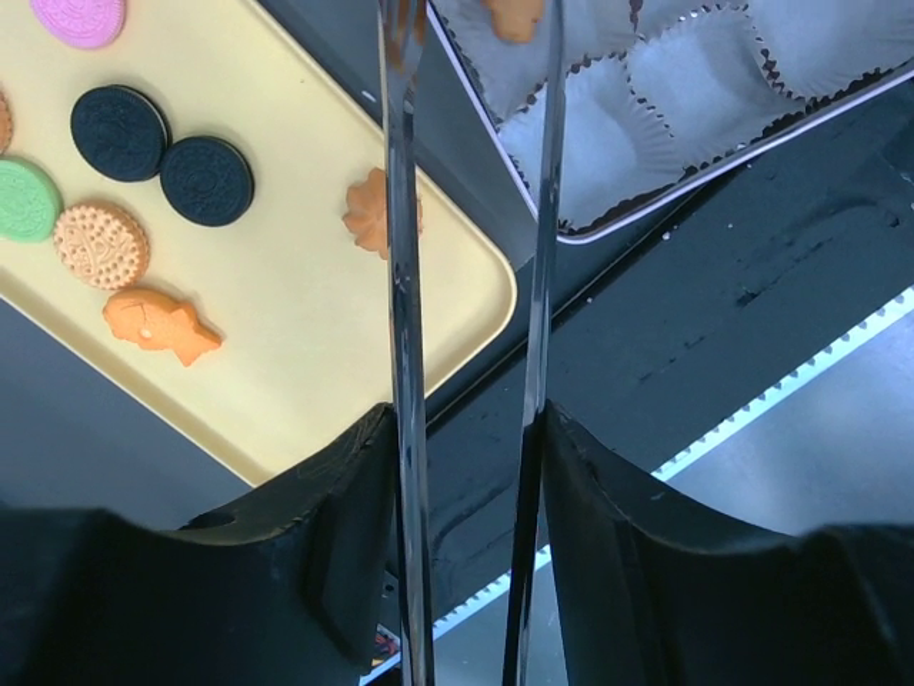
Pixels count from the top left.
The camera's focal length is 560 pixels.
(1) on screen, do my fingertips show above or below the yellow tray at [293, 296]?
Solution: The fingertips appear below the yellow tray at [293, 296] in the picture.
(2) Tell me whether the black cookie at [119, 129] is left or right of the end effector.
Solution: Left.
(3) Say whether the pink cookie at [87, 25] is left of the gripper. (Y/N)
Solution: Y
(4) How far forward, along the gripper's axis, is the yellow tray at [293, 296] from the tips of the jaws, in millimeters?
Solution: 144 millimeters forward.
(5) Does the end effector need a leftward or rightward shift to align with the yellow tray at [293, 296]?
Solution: Easy: left.
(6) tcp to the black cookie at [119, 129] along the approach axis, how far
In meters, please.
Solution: 0.175 meters ahead.
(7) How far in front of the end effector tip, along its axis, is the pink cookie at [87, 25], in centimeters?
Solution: About 20.1 centimeters along the axis.
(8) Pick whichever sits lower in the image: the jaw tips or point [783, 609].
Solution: Point [783, 609] is lower in the image.
